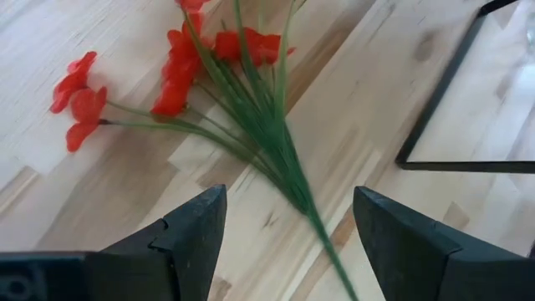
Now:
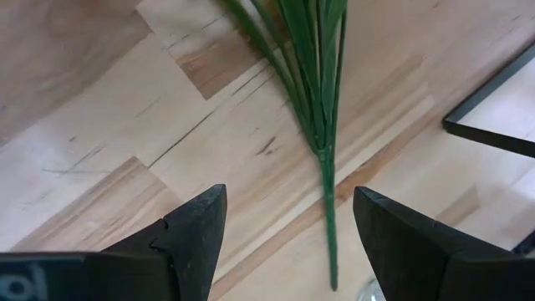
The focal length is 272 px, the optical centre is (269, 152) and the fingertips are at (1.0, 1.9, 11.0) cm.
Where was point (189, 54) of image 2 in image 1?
[203, 175]
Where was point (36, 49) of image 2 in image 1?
[117, 202]
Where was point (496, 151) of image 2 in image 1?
[456, 174]
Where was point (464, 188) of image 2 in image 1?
[445, 207]
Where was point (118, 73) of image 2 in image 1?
[163, 200]
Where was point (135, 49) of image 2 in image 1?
[171, 183]
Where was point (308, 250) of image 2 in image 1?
[329, 296]
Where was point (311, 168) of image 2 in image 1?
[306, 227]
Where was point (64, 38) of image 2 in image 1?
[131, 191]
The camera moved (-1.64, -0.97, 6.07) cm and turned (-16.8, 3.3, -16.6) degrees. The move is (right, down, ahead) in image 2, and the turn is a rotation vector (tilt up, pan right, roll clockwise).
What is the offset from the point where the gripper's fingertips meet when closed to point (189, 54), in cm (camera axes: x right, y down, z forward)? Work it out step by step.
In image 1: (203, 175)
Lens distortion: small
Without the rotation = (203, 175) rotated by (16.8, -3.3, 16.6) degrees = (192, 72)
Shift in y = 72 - 54 = 18 px
Pixels from centre = 72 - 152 = -80 px
Depth = (focal length * move down - pixels from centre * move ahead) / shift = (272 * (-0.97) - (-80) * 6.07) / 18 = (-263.84 - (-485.6)) / 18 = 221.76 / 18 = 12.3 cm
Right of the camera = (x - centre x) * depth / focal length = (189 - 269) * 12.3 / 272 = -3.6 cm
Down from the camera = (y - centre y) * depth / focal length = (54 - 152) * 12.3 / 272 = -4.4 cm
Offset = (right, down, depth) - fingertips = (-3.6, -4.4, 12.3) - (1.0, 1.9, 11.0) = (-4.6, -6.3, 1.3) cm
If I closed now, would that point be between the fingertips? no
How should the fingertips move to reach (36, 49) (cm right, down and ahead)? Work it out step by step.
In image 1: (117, 202)
Lens distortion: small
Without the rotation = (117, 202) rotated by (16.8, -3.3, 16.6) degrees = (97, 73)
Shift in x = 97 - 36 = 61 px
Pixels from centre = 97 - 269 = -172 px
Depth = (focal length * move right - pixels from centre * move ahead) / shift = (272 * (-1.64) - (-172) * 6.07) / 61 = (-446.08 - (-1044.04)) / 61 = 597.96 / 61 = 9.8 cm
Right of the camera ~ -8.6 cm
Down from the camera ~ -3.7 cm
Offset = (right, down, depth) - fingertips = (-8.6, -3.7, 9.8) - (1.0, 1.9, 11.0) = (-9.6, -5.6, -1.2) cm
If I closed now, would that point be between the fingertips? no
